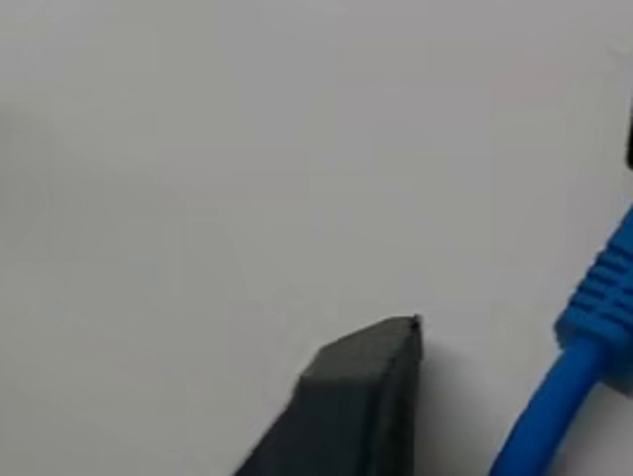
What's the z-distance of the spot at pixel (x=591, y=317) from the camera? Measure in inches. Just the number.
4
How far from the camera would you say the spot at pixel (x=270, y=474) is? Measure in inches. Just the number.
3
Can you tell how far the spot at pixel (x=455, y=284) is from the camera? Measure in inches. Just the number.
5
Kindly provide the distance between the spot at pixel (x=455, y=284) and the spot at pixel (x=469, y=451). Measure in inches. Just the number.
1
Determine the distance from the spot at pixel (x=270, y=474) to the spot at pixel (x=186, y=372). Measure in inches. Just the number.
2
